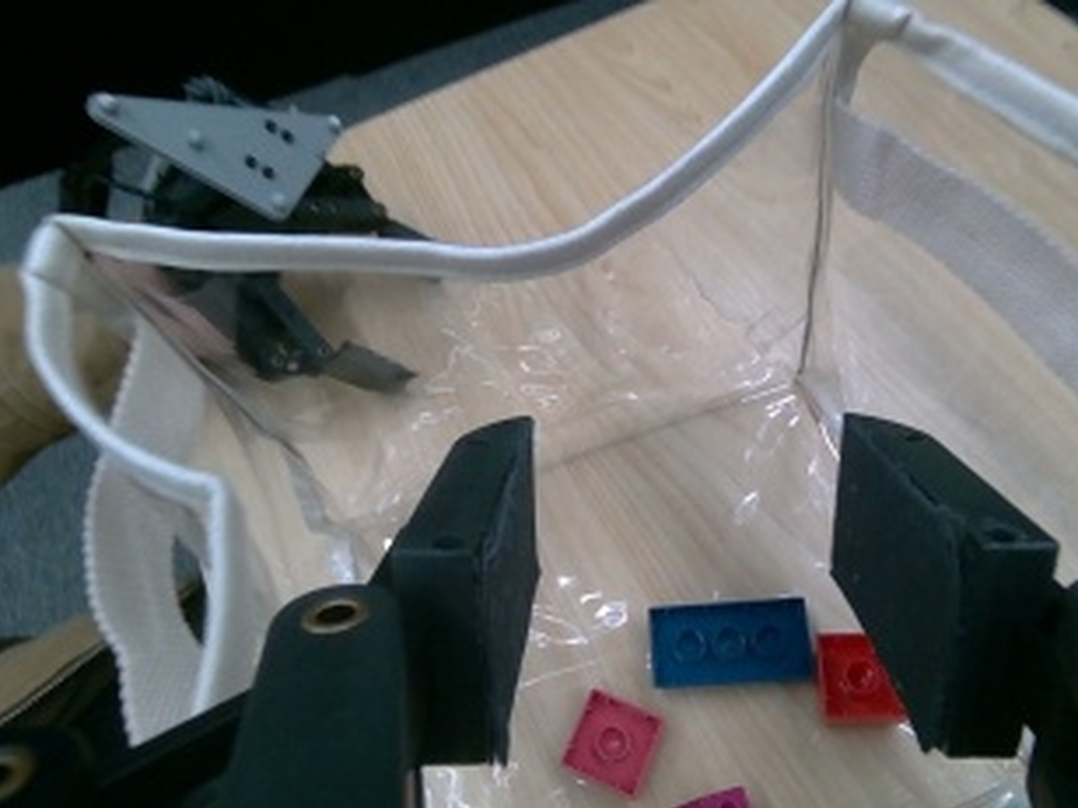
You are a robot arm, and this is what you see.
To keep the red brick located at [859, 680] from colliding with the pink brick located at [617, 739], which sideways direction in the image should it not be moved, left or right?
Left
After rotating this photo by 360 degrees, is the pink brick located at [617, 739] to the right or left of the red brick located at [859, 680]?
Left
Which direction, left or right, would you tug the blue brick located at [729, 641] to get it farther from the middle of the image?
Right
